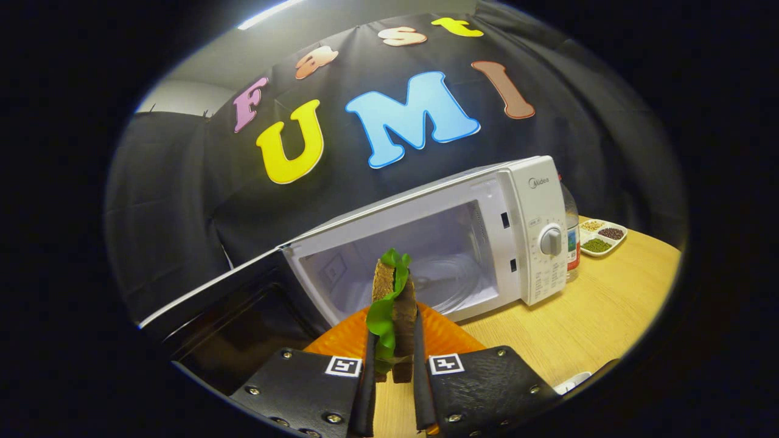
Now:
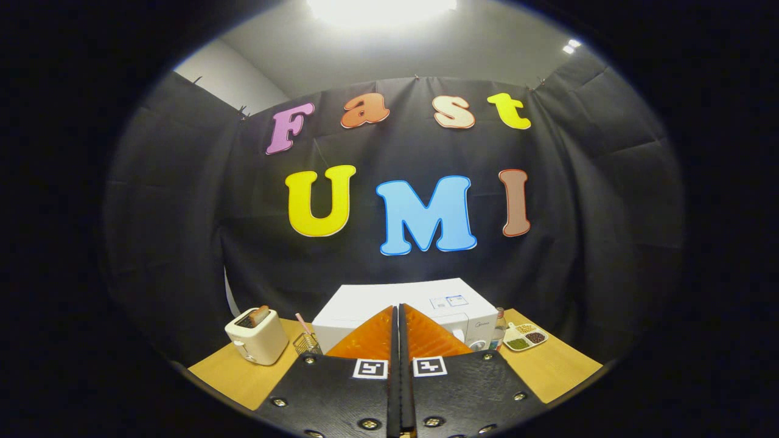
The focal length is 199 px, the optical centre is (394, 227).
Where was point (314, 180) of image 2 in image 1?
[282, 128]
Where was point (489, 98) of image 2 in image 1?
[433, 22]
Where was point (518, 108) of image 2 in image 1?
[465, 25]
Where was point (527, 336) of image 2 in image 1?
[600, 233]
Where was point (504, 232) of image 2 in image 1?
[507, 113]
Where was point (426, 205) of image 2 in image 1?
[404, 103]
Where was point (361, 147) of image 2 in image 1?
[321, 85]
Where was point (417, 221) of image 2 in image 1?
[401, 121]
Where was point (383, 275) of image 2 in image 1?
[382, 191]
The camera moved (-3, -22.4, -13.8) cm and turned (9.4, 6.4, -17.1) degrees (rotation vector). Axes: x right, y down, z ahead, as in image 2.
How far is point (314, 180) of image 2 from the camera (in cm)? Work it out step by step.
In image 1: (282, 128)
Lens distortion: too large to triangulate
Depth ≈ 73.0 cm
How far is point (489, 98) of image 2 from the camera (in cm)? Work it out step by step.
In image 1: (433, 22)
Lens distortion: too large to triangulate
Depth ≈ 71.6 cm
